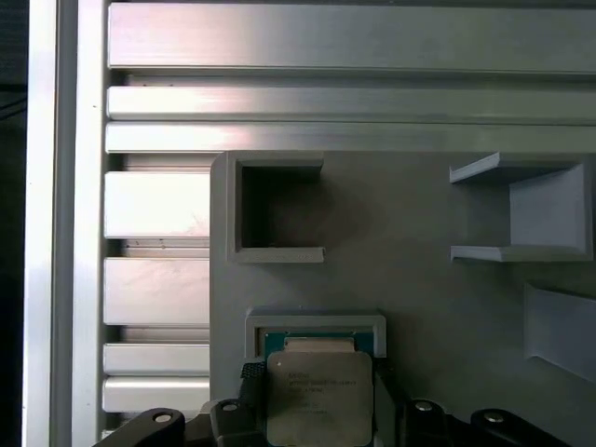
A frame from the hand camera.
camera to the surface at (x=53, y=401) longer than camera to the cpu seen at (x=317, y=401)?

Yes.

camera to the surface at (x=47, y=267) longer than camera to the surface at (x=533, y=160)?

Yes.

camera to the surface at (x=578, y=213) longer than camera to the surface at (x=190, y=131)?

No.

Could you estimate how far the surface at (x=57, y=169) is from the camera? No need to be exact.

Seen from the camera, the surface at (x=57, y=169) lies at a depth of 7 inches.

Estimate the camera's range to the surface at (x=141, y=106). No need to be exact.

In camera coordinates, the surface at (x=141, y=106) has a depth of 7 inches.

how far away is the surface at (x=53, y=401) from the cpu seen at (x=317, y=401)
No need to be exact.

distance from the cpu seen at (x=317, y=401) to the surface at (x=53, y=401) is roughly 5 inches

